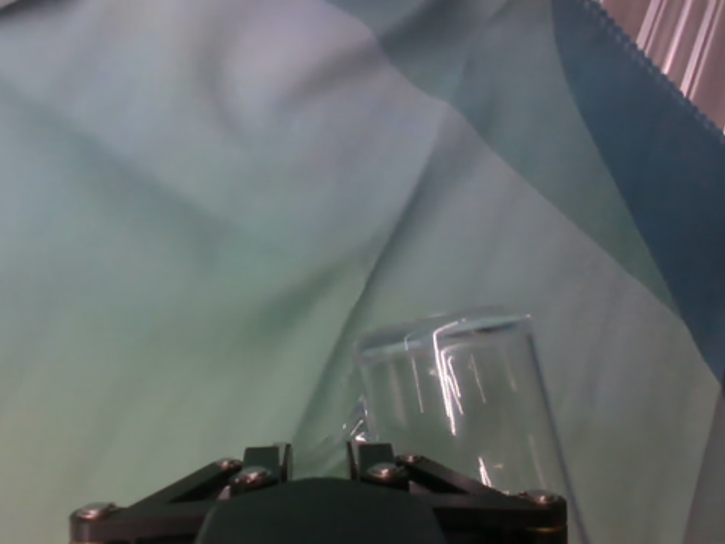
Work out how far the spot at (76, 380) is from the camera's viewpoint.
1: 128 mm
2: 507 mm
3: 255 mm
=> 3: 255 mm
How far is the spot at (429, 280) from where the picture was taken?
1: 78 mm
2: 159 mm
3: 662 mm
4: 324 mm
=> 4: 324 mm
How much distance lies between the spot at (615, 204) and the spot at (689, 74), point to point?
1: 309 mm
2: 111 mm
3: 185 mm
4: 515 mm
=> 2: 111 mm
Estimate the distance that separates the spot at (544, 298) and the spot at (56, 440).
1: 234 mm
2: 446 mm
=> 1: 234 mm
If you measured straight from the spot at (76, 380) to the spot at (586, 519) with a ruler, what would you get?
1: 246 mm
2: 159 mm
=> 1: 246 mm
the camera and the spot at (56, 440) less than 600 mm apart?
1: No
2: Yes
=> 2: Yes
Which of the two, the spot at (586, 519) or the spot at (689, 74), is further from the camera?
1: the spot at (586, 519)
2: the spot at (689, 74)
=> 2: the spot at (689, 74)
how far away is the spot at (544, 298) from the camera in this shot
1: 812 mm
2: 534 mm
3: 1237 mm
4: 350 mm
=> 4: 350 mm
